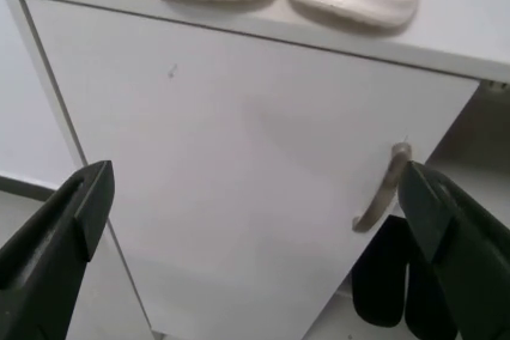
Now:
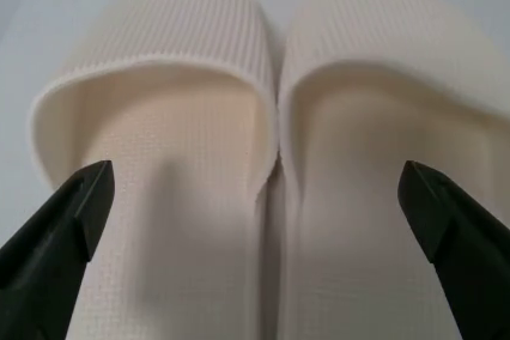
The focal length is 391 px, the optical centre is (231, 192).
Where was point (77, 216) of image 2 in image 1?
on the gripper
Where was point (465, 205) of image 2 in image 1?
on the gripper
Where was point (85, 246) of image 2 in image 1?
on the gripper
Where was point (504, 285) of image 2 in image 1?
on the gripper
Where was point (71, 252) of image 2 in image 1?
on the gripper
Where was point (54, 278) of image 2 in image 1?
on the gripper
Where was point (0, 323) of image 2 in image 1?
on the gripper
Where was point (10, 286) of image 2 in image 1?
on the gripper
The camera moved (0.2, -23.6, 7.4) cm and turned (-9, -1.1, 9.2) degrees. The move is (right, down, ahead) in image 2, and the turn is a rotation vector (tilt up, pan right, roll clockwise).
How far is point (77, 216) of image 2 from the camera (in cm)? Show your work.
Same point in image 1: it moves with the camera, so can't triangulate
Estimated depth ≈ 9.7 cm
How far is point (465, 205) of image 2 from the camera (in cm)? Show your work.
Same point in image 1: it moves with the camera, so can't triangulate
Estimated depth ≈ 9.6 cm
